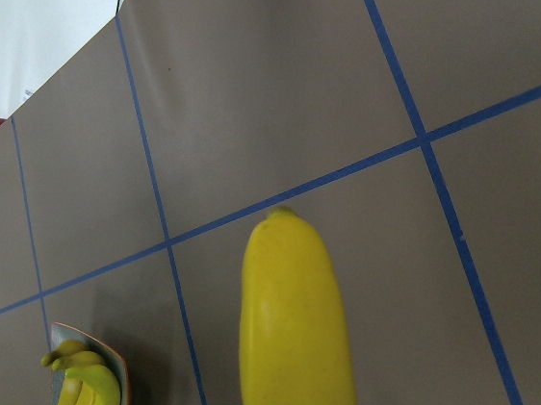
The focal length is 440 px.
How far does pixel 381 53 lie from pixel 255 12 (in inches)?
7.45

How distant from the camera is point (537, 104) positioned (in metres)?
0.39

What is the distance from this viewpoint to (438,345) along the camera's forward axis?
44.4 centimetres

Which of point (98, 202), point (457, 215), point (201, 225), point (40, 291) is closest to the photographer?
point (457, 215)

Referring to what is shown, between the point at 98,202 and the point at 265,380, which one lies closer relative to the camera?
the point at 265,380

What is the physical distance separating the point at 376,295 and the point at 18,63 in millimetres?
1130

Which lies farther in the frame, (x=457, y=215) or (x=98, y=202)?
(x=98, y=202)

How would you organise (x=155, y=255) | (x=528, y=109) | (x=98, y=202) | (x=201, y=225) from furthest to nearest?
1. (x=98, y=202)
2. (x=155, y=255)
3. (x=201, y=225)
4. (x=528, y=109)

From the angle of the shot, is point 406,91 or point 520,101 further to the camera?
point 406,91

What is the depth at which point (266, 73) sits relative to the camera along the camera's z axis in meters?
0.56

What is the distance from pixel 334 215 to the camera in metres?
0.51

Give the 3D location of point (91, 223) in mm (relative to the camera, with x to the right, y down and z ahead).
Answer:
(-318, 38, 786)

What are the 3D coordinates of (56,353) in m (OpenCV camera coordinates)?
(-0.326, 0.230, 0.675)

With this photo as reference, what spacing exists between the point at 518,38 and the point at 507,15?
0.02 m

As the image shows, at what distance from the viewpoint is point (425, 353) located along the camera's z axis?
45.1 cm

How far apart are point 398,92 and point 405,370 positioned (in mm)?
287

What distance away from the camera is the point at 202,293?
0.63 m

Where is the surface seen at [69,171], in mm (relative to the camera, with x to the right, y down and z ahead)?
(-377, -58, 825)

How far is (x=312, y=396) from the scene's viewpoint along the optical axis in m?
0.14

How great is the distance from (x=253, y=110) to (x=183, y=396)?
1.400ft

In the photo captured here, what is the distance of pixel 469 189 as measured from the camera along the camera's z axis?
1.392 ft

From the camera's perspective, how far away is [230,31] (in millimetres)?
591

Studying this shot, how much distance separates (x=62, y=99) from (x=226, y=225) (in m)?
0.47
